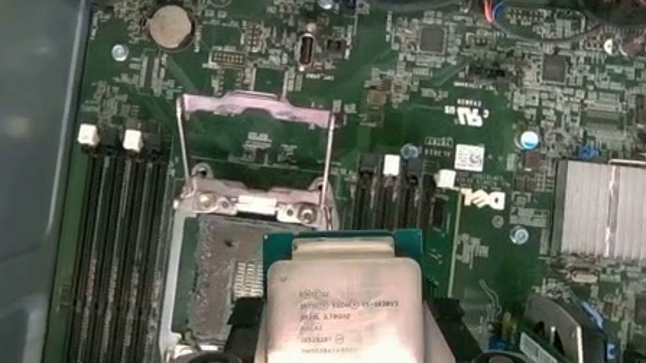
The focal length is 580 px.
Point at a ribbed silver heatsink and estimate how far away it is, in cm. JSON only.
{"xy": [609, 210], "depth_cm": 25.2}
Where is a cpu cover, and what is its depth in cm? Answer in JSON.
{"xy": [299, 113], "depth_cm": 26.4}
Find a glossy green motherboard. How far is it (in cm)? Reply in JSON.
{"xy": [461, 54], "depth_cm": 26.9}
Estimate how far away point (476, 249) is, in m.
0.262
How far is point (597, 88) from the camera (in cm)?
26.7
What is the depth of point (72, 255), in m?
0.264
